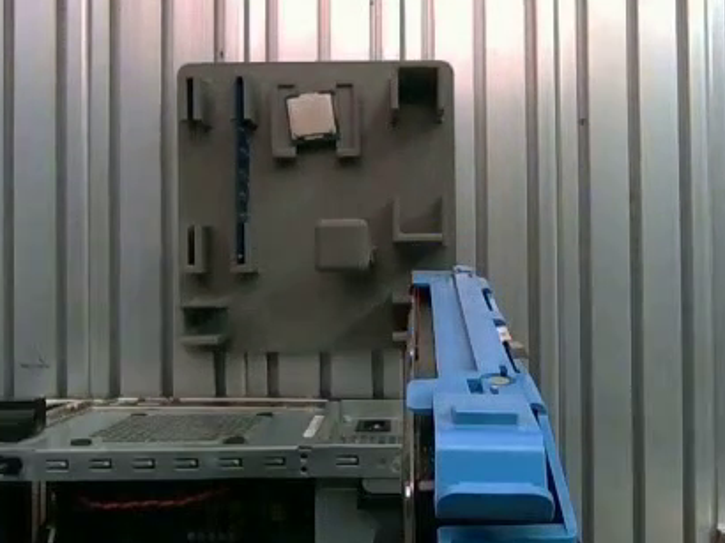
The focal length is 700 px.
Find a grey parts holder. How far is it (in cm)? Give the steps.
Pixel: (315, 175)
Edges: (315, 62), (315, 352)
Apparent size = 352 − 62 = 290 px
Actual size ≈ 21.9 cm
Depth = focal length × actual size ÷ apparent size = 700 × 21.9 ÷ 290 = 52.9 cm
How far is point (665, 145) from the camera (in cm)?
54.6
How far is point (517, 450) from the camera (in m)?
0.105
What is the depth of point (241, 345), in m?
0.527
